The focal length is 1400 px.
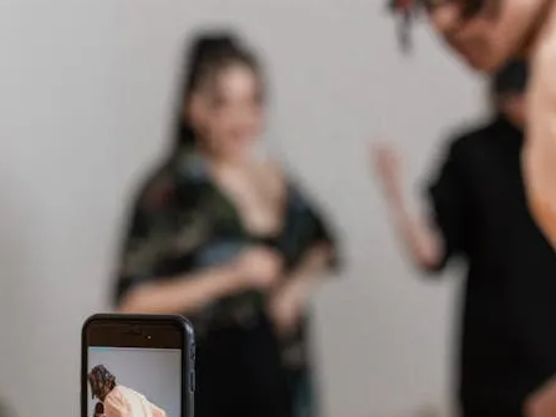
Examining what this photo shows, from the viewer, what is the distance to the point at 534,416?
1.29 m

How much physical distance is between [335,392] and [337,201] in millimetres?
506

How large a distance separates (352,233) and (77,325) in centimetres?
82

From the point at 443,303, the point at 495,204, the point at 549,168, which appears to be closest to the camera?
the point at 549,168

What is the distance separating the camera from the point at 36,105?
3.69 meters

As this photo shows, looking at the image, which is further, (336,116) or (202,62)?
(336,116)

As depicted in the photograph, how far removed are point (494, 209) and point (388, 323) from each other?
3.08 feet

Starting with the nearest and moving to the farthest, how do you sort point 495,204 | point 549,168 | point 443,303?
point 549,168 → point 495,204 → point 443,303

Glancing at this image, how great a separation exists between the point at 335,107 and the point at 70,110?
736 millimetres

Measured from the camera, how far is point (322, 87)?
3.68 metres

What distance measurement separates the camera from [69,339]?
384 cm

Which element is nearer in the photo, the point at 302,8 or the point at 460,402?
the point at 460,402

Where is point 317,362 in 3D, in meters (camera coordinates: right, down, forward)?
(0.11, 0.41, 3.69)

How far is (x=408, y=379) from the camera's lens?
359 centimetres

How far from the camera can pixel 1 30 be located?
11.6ft

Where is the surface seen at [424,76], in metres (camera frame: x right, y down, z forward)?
(0.37, -0.33, 3.57)

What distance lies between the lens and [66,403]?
3.83m

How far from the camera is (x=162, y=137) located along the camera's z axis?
13.1 feet

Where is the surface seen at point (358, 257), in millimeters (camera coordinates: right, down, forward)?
(212, 127, 3662)

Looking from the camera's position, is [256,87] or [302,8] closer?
[256,87]

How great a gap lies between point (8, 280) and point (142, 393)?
2956 mm

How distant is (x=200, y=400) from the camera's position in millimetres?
2776

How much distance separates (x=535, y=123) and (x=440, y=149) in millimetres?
2289
